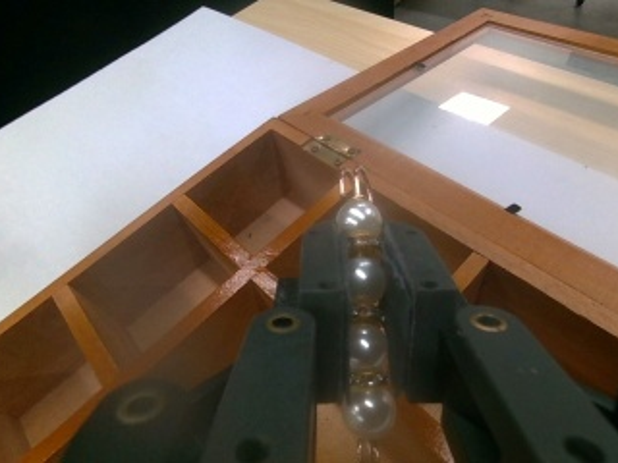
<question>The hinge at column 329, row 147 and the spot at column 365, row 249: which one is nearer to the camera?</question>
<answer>The spot at column 365, row 249</answer>
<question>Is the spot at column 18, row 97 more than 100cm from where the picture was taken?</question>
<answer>Nope</answer>
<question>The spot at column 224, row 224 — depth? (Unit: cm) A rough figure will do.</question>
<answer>Approx. 23cm</answer>
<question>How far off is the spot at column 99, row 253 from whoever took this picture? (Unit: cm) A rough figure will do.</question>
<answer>Approx. 19cm</answer>
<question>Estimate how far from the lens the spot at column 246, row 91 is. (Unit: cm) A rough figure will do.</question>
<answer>Approx. 33cm</answer>
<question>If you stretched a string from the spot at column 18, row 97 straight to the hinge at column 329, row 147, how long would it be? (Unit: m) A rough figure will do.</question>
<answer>Approx. 0.47m</answer>
